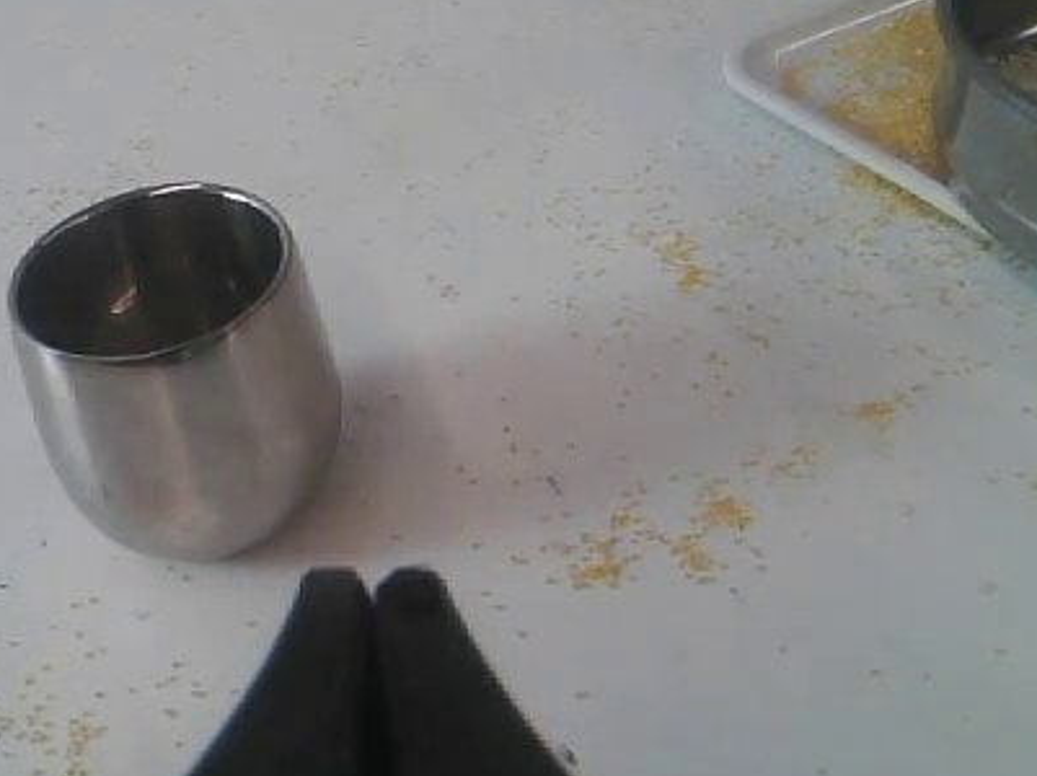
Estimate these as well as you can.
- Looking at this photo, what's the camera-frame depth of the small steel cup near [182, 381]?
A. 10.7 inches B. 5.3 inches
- A
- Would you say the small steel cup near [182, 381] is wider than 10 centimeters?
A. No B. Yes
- A
